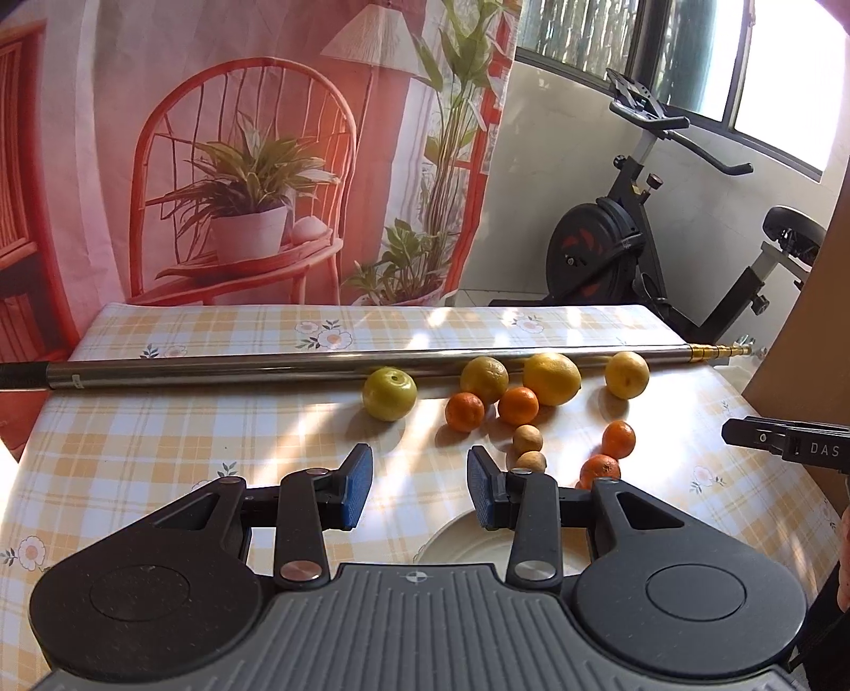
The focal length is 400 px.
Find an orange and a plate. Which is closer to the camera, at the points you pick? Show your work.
Orange: pixel (518, 406), depth ≈ 35.5 cm
Plate: pixel (461, 540), depth ≈ 24.9 cm
Comparison: 24.9 < 35.5
Answer: plate
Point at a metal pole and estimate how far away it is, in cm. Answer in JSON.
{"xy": [281, 368], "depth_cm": 34.9}
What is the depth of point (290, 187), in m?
0.587
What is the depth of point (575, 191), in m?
1.457
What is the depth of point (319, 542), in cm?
6.9
